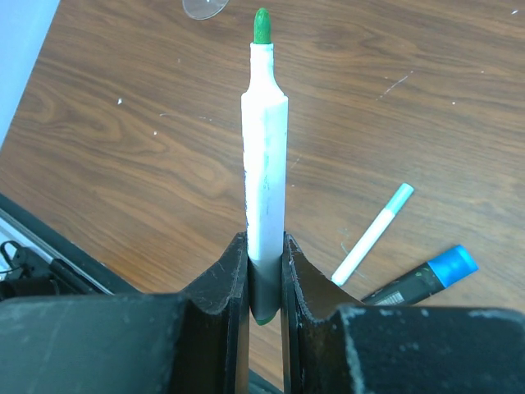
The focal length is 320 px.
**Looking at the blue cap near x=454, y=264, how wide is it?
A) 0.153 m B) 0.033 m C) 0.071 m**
B) 0.033 m

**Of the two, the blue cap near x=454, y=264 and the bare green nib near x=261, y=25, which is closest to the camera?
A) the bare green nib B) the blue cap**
A) the bare green nib

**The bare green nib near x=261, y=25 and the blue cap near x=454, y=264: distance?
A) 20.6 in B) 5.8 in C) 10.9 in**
C) 10.9 in

